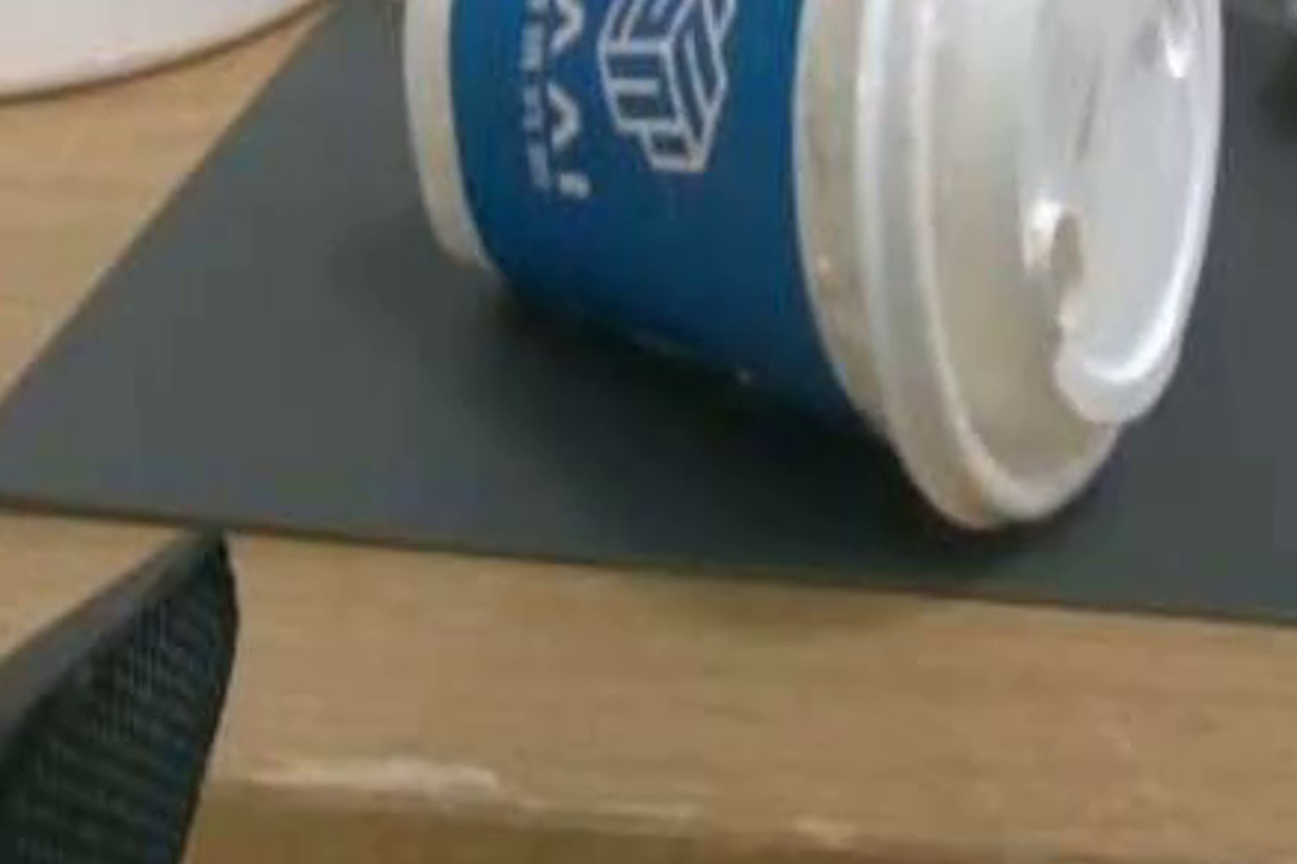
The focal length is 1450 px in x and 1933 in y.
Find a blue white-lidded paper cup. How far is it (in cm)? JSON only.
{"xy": [838, 108], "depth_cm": 18.5}
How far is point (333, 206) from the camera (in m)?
0.314
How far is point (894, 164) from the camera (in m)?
0.181
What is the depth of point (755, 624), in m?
0.213
